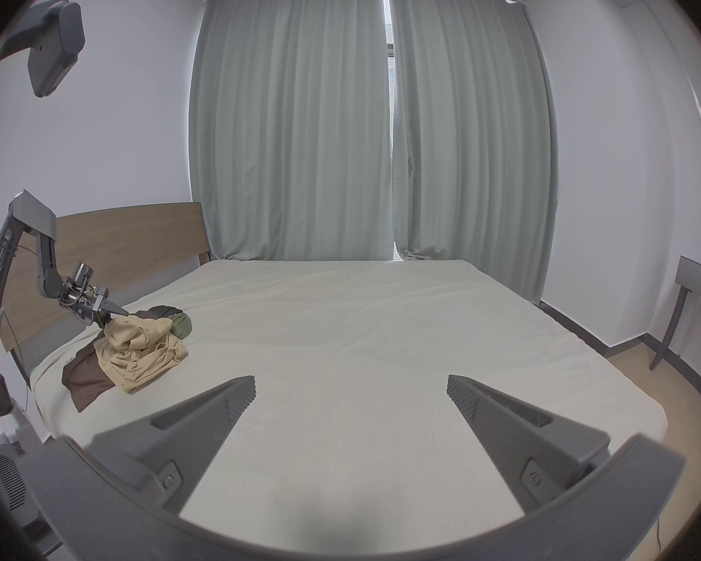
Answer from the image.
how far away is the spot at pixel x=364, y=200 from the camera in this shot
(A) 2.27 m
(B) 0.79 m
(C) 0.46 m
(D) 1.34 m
(D) 1.34 m
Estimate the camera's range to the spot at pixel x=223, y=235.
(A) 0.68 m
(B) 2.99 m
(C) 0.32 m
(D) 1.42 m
(D) 1.42 m
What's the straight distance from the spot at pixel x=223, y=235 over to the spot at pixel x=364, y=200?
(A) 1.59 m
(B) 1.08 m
(B) 1.08 m
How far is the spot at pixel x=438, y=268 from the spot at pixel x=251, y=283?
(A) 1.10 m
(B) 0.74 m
(A) 1.10 m
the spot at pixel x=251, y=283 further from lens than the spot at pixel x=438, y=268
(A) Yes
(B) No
(B) No
